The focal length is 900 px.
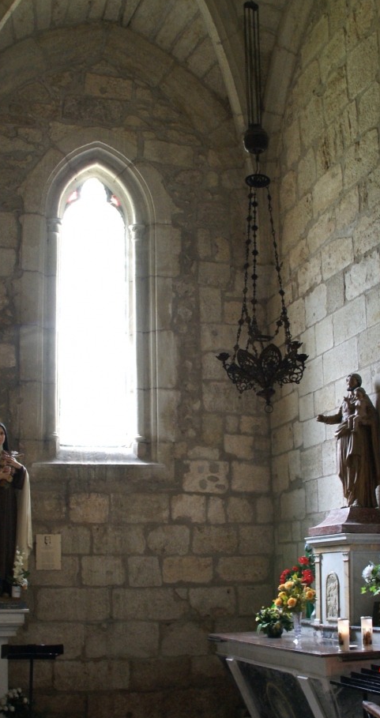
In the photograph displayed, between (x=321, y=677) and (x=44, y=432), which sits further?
(x=44, y=432)

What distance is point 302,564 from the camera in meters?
6.57

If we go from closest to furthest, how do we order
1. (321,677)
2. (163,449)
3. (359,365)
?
(321,677)
(359,365)
(163,449)

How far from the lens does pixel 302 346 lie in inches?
297

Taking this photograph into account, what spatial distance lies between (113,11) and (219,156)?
161 centimetres

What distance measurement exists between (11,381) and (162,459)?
1.44 meters

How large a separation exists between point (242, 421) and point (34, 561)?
7.30ft

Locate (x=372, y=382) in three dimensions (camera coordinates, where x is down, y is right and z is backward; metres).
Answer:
(0.17, 1.27, -6.25)

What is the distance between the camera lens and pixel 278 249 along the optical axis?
825 centimetres

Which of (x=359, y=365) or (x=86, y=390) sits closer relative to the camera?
(x=359, y=365)

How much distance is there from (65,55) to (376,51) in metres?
3.12

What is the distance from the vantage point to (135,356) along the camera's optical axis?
317 inches

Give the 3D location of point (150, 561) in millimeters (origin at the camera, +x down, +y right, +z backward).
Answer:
(1708, -334, -7516)

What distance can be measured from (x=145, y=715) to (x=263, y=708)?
158cm

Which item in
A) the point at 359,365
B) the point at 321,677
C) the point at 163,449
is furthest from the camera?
the point at 163,449

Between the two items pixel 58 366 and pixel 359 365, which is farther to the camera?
pixel 58 366

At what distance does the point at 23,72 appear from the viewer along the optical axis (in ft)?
26.8

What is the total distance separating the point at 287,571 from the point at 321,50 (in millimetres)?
4198

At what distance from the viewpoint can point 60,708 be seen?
6979 millimetres

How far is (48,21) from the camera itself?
8.22 meters

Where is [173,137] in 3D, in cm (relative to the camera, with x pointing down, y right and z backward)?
(-208, -16, -855)

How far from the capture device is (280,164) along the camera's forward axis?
8308 mm

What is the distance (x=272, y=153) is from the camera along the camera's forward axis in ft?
27.5
